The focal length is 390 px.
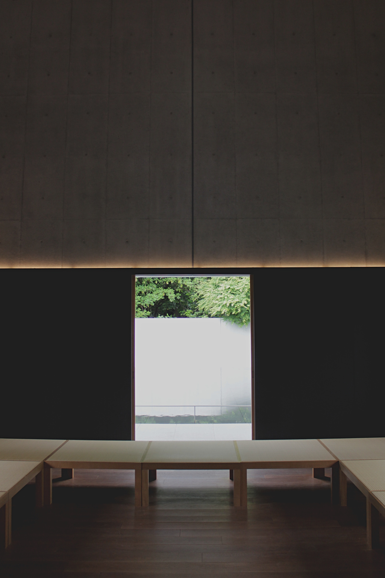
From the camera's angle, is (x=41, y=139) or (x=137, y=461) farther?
(x=41, y=139)

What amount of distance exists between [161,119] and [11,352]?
3.70m

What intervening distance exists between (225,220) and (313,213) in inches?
46.9

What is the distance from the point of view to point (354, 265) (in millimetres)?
5281

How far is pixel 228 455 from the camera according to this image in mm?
3852

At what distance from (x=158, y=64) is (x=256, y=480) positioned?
5.41 metres

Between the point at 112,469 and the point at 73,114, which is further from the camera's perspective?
the point at 73,114

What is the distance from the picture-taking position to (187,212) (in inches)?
208

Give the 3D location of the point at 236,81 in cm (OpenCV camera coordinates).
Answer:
(60, -283, 540)

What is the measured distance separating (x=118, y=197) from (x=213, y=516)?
3.89 metres

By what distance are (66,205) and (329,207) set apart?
3.53 meters

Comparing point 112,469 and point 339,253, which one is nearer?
point 112,469

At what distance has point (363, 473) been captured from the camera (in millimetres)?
3379

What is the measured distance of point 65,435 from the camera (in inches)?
201

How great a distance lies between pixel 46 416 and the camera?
16.8ft

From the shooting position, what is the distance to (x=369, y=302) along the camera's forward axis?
5.23 m

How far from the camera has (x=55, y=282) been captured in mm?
5227

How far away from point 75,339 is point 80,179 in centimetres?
214

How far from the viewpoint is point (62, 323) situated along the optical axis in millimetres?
5203

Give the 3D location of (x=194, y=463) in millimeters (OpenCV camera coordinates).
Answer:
(19, 1622, 3678)

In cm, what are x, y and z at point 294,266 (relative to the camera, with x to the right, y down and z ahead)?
(136, -31, 527)
